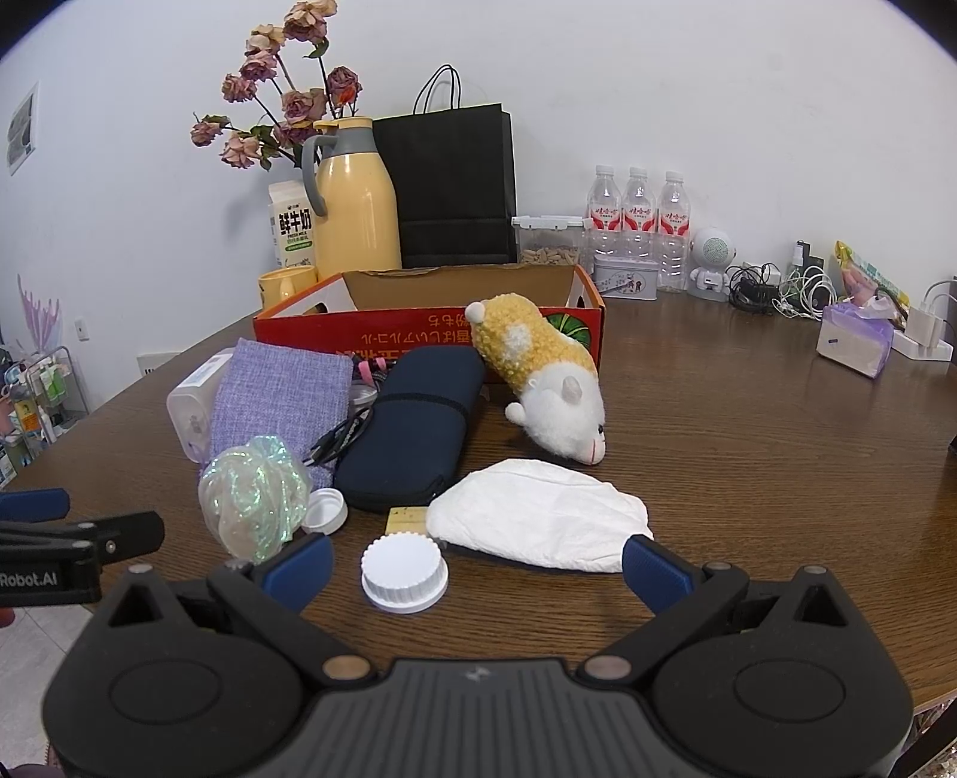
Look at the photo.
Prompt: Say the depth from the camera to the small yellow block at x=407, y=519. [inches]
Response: It's roughly 9 inches from the lens.

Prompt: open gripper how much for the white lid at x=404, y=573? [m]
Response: About 0.04 meters, judging by the image.

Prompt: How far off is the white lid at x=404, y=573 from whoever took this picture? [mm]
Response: Close to 191 millimeters.

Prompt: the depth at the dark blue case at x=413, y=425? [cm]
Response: Depth: 26 centimeters.

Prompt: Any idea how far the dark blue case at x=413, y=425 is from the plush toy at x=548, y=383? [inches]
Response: Straight line: 3 inches.

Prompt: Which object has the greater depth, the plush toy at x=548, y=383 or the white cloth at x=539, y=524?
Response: The plush toy is more distant.

